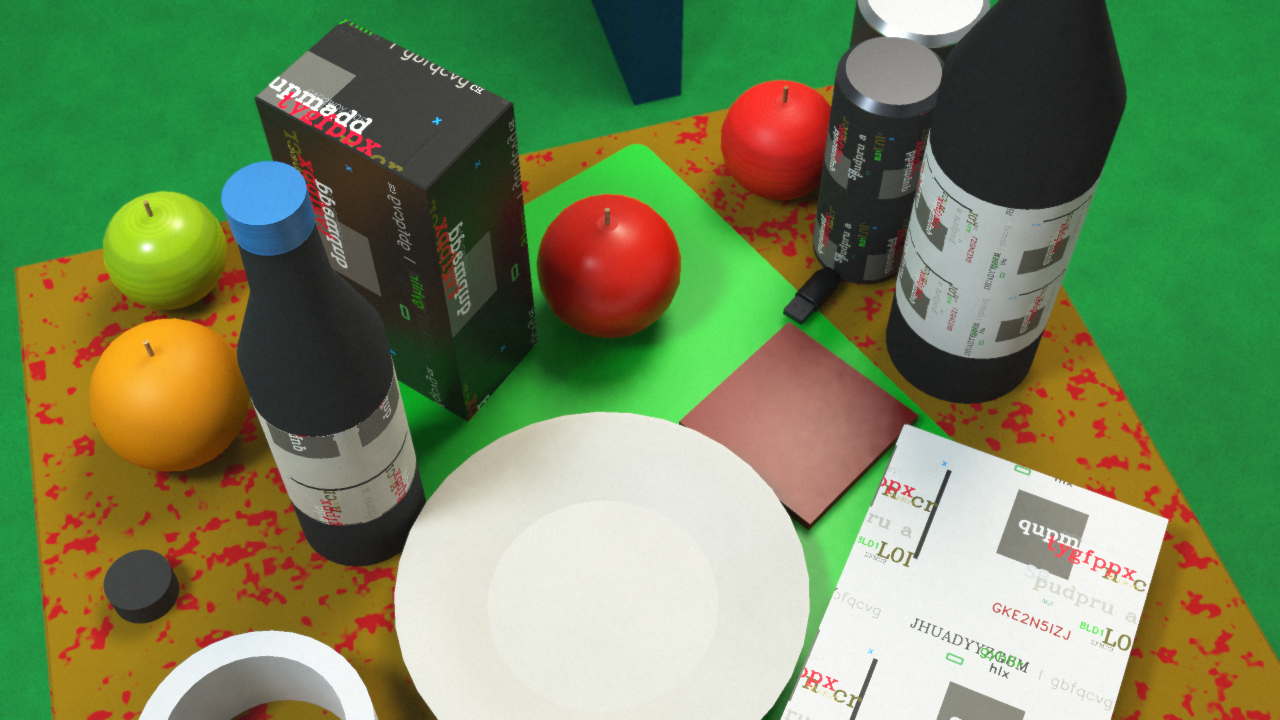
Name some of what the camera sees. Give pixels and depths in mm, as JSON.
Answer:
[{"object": "cap", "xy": [141, 586], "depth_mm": 695}, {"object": "tile", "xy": [802, 422], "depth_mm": 751}]

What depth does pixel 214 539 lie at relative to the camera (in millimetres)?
725

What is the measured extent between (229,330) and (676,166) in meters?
0.26

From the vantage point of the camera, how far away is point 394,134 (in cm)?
63.3

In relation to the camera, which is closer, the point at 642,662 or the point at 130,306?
the point at 642,662

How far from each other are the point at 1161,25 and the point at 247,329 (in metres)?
1.95

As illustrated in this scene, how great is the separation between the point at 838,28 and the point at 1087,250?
0.51 meters

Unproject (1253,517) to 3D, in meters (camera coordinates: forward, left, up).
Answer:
(1.779, -0.716, -0.184)

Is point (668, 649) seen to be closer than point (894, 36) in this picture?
Yes

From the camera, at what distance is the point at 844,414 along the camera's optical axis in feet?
2.47

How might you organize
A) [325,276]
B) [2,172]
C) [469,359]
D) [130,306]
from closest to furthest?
[325,276] < [469,359] < [130,306] < [2,172]

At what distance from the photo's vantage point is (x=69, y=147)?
2120 millimetres

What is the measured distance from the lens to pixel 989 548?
694 millimetres

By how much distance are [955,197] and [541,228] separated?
0.26 m

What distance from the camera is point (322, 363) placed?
1.942ft

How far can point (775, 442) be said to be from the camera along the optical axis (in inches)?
29.33

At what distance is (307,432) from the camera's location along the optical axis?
2.026 ft

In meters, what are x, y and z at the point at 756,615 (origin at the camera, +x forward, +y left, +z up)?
(0.687, -0.052, -0.115)
